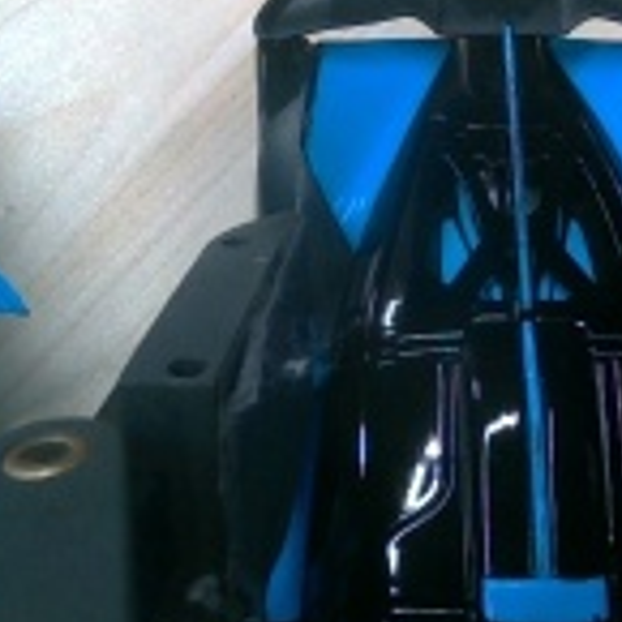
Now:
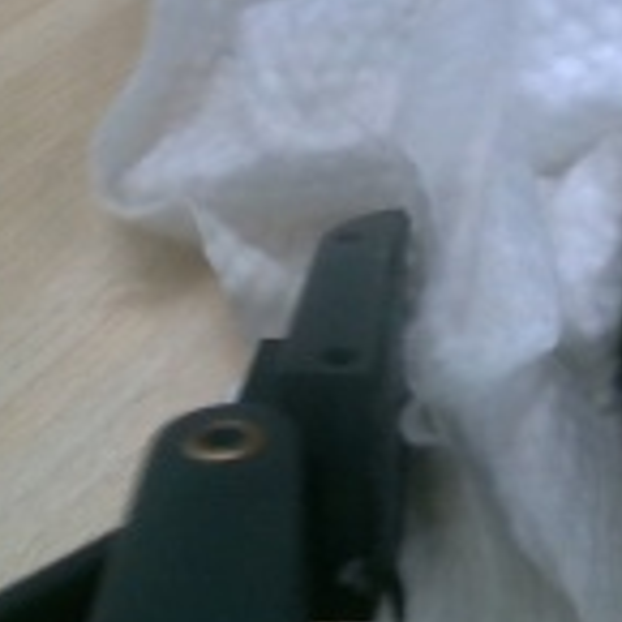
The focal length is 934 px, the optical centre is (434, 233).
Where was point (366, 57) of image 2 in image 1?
out of view
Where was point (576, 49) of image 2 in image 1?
out of view
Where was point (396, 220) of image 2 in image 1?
out of view
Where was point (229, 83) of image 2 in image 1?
out of view
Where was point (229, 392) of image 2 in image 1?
out of view
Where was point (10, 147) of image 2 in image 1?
out of view
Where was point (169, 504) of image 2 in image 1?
on the gripper
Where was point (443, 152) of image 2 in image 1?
out of view
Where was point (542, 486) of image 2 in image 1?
out of view
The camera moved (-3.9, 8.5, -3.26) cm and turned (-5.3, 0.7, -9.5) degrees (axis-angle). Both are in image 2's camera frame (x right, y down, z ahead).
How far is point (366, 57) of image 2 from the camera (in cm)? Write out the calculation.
In image 1: out of view, so can't triangulate
Depth ≈ 9.1 cm
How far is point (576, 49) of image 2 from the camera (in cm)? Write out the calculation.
In image 1: out of view, so can't triangulate
Depth ≈ 8.7 cm
